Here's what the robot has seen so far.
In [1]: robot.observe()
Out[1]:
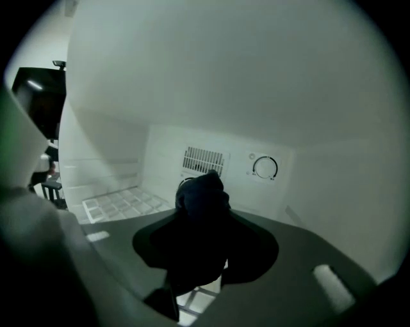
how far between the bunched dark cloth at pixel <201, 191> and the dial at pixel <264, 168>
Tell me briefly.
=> About 131 millimetres.
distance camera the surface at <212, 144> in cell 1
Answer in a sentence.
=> The camera is 190 millimetres from the surface at <212, 144> in cell 1.
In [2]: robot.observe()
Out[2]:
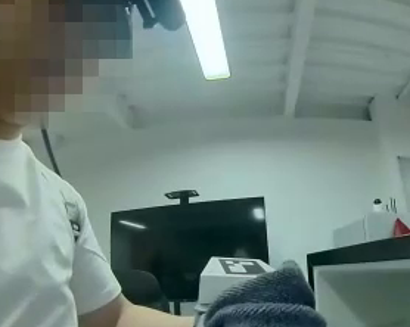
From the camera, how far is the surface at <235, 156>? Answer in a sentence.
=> Its depth is about 2224 millimetres.
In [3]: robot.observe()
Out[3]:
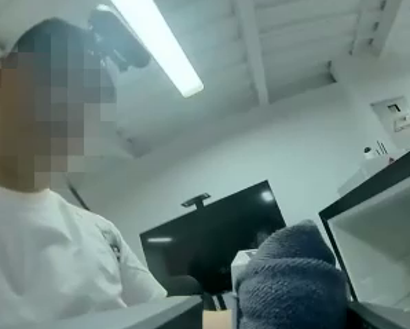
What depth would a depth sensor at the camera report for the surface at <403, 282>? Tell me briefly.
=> 216 millimetres.
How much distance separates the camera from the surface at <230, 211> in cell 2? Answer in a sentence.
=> I'd estimate 1589 millimetres.
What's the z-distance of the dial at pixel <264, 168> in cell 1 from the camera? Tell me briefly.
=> Around 160 millimetres.
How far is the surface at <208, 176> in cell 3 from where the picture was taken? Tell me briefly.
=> Maybe 2247 millimetres.
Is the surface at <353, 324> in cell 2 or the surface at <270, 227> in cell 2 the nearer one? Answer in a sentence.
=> The surface at <353, 324> in cell 2 is closer to the camera.
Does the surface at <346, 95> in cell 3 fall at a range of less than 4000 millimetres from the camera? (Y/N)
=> Y
